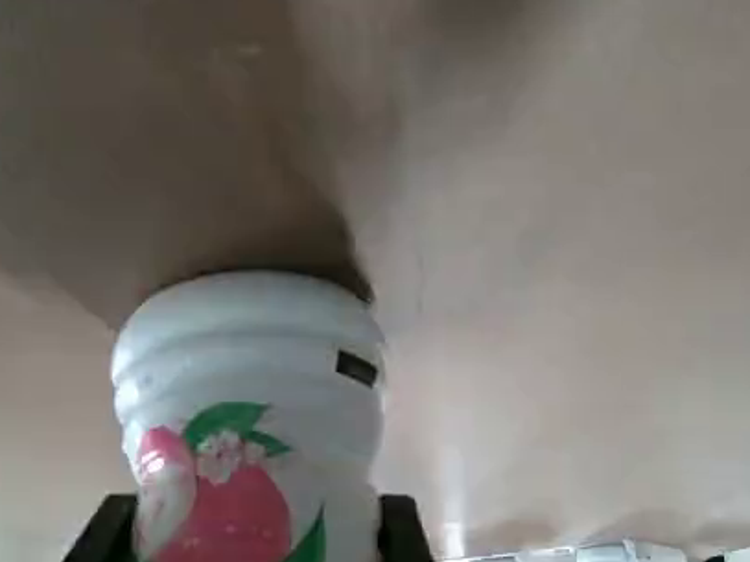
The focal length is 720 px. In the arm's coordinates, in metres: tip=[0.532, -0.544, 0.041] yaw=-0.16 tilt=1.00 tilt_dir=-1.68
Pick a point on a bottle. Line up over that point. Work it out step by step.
Bottle: pixel (246, 371)
Where the gripper would land: (254, 327)
Gap right in the picture ≈ -0.001 m
Gap up in the picture ≈ 0.035 m (measured in the arm's xy plane; from this camera angle, the point appears below the landing spot)
Picture right, in the arm's axes = (cos(yaw), sin(yaw)) = (cos(-0.16), sin(-0.16)) = (0.987, -0.159)
Picture up, in the arm's axes = (-sin(yaw), cos(yaw)) = (0.159, 0.987)
Move = gap right · picture right + gap up · picture up = -0.001 · (0.987, -0.159) + 0.035 · (0.159, 0.987) = (0.005, 0.035) m
Goal = tip + move = (0.532, -0.544) + (0.005, 0.035) = (0.537, -0.509) m
Distance to move = √(0.005² + 0.035²) = 0.035 m
Lined up before moving (within 0.02 m)? 0.035 ≥ 0.02, so no
